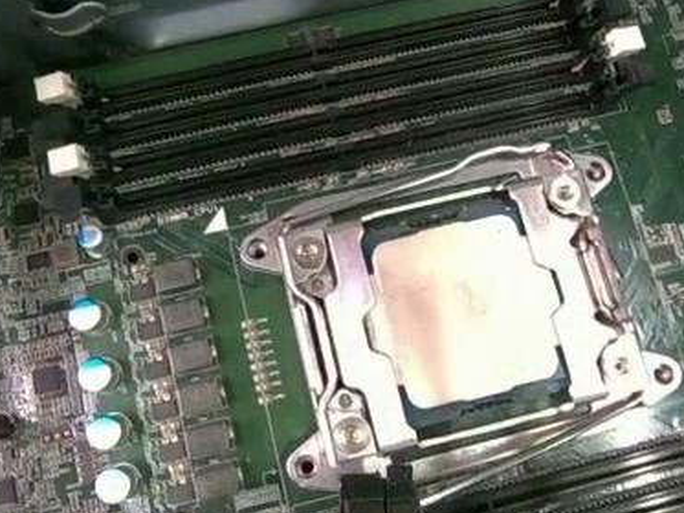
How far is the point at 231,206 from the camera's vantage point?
0.194 meters

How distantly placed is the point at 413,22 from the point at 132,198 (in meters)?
0.091

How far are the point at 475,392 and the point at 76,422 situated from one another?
3.89 inches

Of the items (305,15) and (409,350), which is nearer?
(409,350)

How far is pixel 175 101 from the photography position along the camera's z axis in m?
0.198

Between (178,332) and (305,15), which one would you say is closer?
(178,332)

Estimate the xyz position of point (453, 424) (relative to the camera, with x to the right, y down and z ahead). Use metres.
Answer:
(0.028, 0.041, 0.182)

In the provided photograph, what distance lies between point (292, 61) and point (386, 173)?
4.0cm

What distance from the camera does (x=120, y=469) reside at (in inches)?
6.81

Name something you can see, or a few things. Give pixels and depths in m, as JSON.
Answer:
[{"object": "locking lever", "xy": [547, 447], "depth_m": 0.183}, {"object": "cpu cover", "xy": [336, 327], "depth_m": 0.183}]

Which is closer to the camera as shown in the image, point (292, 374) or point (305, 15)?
point (292, 374)

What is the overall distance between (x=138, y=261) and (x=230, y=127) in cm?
4.4

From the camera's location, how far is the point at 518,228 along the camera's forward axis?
0.190 m

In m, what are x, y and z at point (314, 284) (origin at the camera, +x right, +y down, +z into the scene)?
(-0.007, 0.007, 0.187)

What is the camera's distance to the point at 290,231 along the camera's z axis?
190mm

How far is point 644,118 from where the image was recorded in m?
0.203

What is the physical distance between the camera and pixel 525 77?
20.0 centimetres

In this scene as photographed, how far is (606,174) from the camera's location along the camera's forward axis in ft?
0.651
